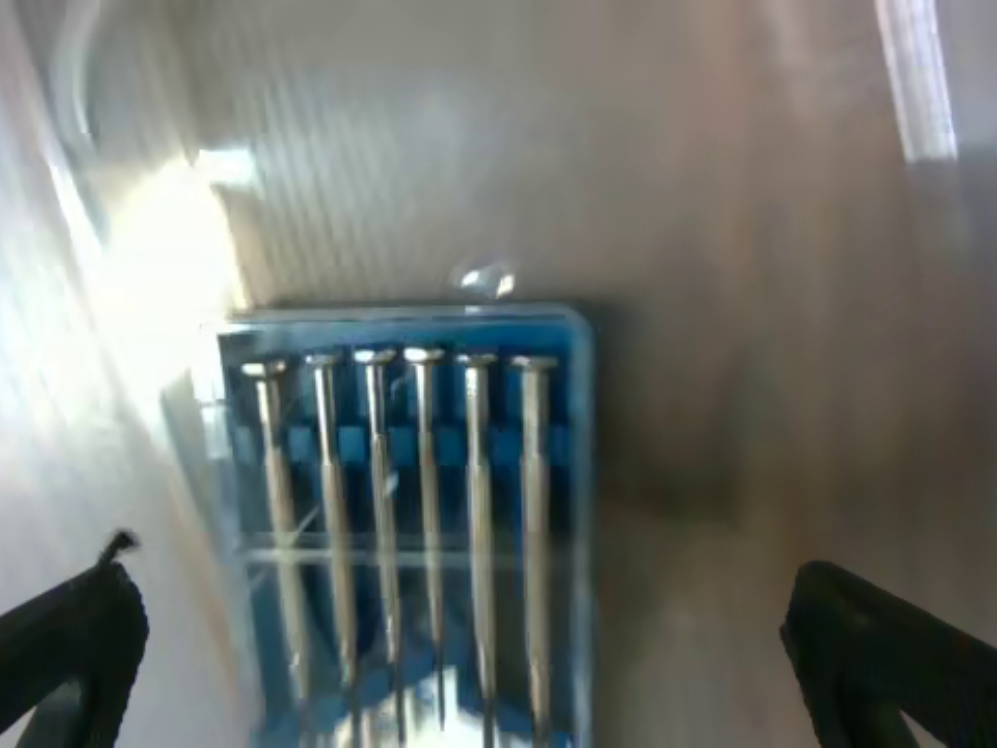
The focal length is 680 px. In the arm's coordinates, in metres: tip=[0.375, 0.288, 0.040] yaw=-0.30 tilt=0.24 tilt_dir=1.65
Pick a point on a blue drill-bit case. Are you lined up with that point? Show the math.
Blue drill-bit case: at (528, 329)
Going straight down, the gripper lands at: (479, 501)
Offset right in the picture ≈ 0.009 m
Offset up in the picture ≈ 0.035 m
Picture right, in the arm's axes = (cos(yaw), sin(yaw)) = (cos(-0.30), sin(-0.30)) = (0.955, -0.296)
Picture up, in the arm's axes = (-sin(yaw), cos(yaw)) = (0.296, 0.955)
Move = offset right × picture right + offset up × picture up = 0.009 × (0.955, -0.296) + 0.035 × (0.296, 0.955) = (0.019, 0.031) m
Goal = tip + move = (0.375, 0.288) + (0.019, 0.031) = (0.394, 0.319) m
Distance to move = √(0.019² + 0.031²) = 0.036 m
Lined up (within 0.02 m)? 0.036 ≥ 0.02, so no
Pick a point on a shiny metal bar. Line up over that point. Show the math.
Shiny metal bar: at (476, 362)
Going straight down, the gripper lands at: (479, 501)
Offset right in the picture ≈ -0.001 m
Offset up in the picture ≈ 0.029 m
Picture right, in the arm's axes = (cos(yaw), sin(yaw)) = (cos(-0.30), sin(-0.30)) = (0.955, -0.296)
Picture up, in the arm's axes = (-sin(yaw), cos(yaw)) = (0.296, 0.955)
Move = offset right × picture right + offset up × picture up = -0.001 × (0.955, -0.296) + 0.029 × (0.296, 0.955) = (0.008, 0.028) m
Goal = tip + move = (0.375, 0.288) + (0.008, 0.028) = (0.383, 0.316) m
Distance to move = √(0.008² + 0.028²) = 0.029 m
Lined up before the move (within 0.02 m)? 0.029 ≥ 0.02, so no
